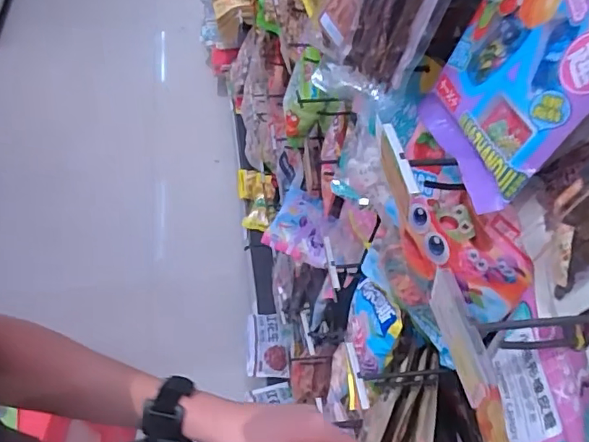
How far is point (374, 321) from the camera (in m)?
0.740
